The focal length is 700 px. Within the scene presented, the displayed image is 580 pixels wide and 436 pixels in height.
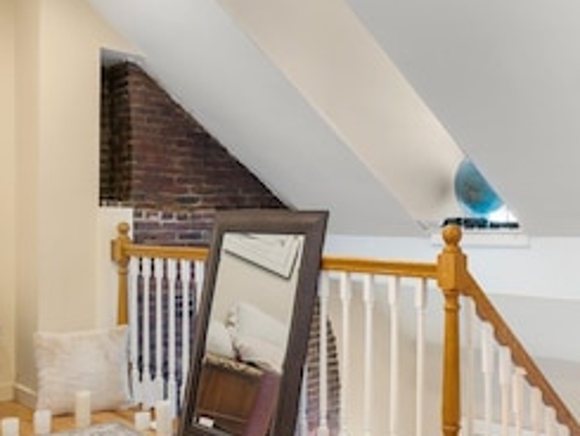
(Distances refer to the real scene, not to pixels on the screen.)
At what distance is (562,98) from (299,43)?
5.40 feet

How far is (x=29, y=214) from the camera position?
460 centimetres

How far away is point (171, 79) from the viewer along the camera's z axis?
16.3 feet

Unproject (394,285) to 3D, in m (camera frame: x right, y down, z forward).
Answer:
(0.43, 0.28, 2.78)

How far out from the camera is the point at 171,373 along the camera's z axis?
4088 mm

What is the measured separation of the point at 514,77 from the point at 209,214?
2.65 meters

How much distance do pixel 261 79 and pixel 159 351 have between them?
174 cm

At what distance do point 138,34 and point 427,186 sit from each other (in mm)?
2107

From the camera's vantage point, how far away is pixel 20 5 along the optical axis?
4794mm

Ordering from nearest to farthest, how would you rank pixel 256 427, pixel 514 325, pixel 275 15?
1. pixel 256 427
2. pixel 275 15
3. pixel 514 325

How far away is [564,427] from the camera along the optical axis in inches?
113

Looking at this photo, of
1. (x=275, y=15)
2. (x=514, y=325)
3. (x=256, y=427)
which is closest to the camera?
(x=256, y=427)

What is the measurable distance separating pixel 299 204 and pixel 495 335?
298 centimetres

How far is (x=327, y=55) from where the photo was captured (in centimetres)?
430

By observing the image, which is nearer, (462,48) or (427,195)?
(462,48)

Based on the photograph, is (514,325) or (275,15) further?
(514,325)

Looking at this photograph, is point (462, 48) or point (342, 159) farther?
point (342, 159)

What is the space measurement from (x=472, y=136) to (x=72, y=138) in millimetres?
2505

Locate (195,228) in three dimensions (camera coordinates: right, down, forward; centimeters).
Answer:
(-65, 9, 517)

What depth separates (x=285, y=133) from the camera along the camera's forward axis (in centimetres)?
471

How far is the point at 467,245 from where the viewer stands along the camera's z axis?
183 inches

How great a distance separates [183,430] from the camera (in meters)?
3.54

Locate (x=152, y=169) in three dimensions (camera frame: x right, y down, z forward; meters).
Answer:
(-0.91, -0.32, 5.01)
